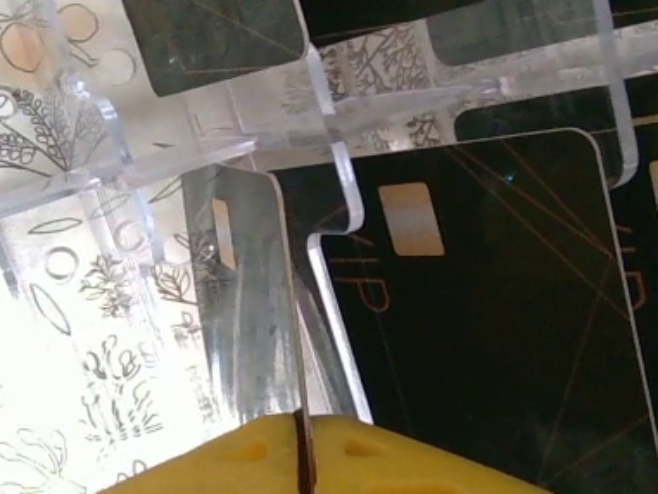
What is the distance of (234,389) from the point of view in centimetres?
16.5

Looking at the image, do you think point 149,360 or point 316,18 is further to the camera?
point 149,360

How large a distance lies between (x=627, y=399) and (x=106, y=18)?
0.398ft

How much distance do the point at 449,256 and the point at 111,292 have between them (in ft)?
0.287

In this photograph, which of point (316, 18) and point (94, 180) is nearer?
point (316, 18)

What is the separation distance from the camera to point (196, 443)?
0.166m

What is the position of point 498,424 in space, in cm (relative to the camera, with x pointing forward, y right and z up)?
(10.1, 2.4, -2.5)

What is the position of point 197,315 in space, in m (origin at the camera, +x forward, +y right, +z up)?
(0.160, -0.031, -0.016)

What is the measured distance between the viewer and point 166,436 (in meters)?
0.163

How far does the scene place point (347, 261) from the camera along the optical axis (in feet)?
0.355

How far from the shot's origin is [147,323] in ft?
0.512

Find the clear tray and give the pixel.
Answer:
(258,104)

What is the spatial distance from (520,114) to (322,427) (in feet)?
0.154

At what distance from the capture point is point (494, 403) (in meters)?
0.100

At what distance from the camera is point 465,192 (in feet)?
0.297

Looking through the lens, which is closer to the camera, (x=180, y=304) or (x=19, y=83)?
(x=19, y=83)

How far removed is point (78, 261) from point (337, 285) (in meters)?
0.068

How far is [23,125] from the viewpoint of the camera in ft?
0.454
